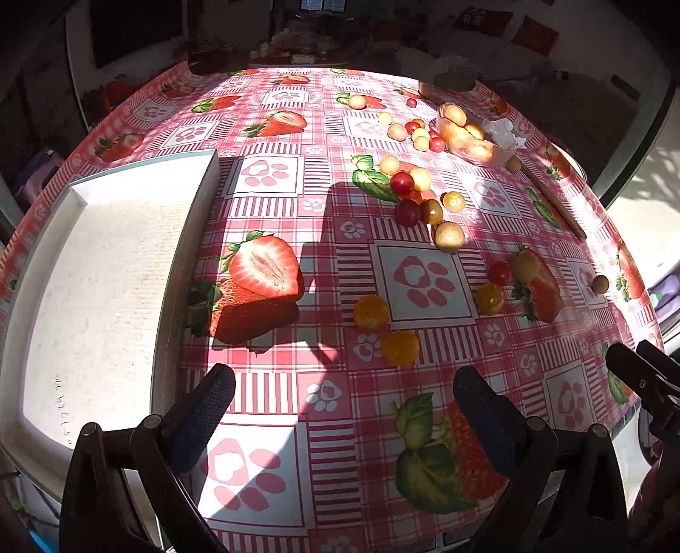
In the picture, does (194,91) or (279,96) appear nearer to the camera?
(279,96)

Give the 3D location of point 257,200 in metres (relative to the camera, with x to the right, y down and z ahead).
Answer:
(-0.070, -0.074, 0.202)

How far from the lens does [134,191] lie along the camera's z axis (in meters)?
0.19

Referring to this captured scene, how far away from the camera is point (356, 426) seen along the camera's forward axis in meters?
0.13

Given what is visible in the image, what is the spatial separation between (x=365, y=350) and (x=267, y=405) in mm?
65

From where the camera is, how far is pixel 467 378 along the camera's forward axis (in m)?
0.09

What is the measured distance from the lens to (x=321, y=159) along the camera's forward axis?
0.799 feet

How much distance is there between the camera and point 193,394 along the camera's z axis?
7.6 centimetres

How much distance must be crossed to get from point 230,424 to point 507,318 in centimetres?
20.3

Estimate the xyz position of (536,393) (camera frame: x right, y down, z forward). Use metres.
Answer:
(0.145, 0.077, 0.145)

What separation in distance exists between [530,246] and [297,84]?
47.3 cm

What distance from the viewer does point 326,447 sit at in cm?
12.1

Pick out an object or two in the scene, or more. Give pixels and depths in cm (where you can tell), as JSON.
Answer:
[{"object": "white tray", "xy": [98, 272]}, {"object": "strawberry-print tablecloth", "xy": [425, 281], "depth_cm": 18.2}]

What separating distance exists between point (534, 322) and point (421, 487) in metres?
0.16

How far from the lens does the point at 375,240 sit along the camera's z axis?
0.20 m

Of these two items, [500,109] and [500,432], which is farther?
[500,109]

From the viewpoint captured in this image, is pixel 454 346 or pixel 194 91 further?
pixel 194 91

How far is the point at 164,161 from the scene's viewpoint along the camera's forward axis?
17.8cm
